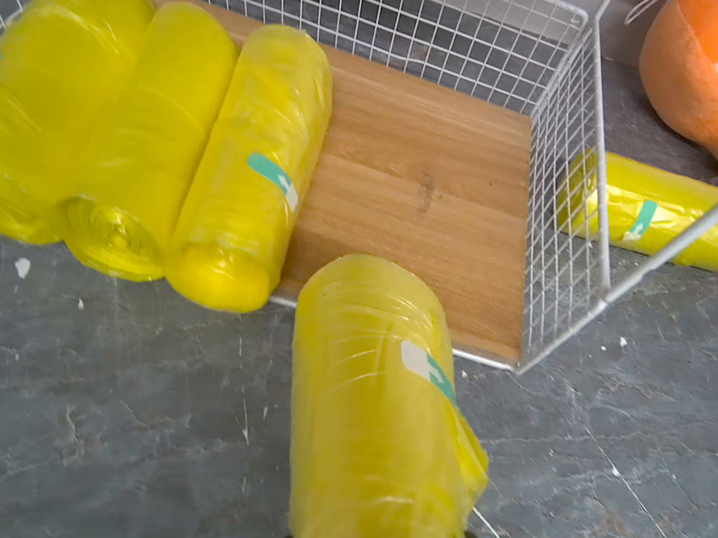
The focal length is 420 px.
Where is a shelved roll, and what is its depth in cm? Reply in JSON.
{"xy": [234, 229], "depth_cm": 16.9}
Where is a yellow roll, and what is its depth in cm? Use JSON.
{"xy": [389, 462], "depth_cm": 8.4}
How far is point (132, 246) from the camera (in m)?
0.186
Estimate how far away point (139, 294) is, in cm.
21.1
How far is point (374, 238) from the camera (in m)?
0.242
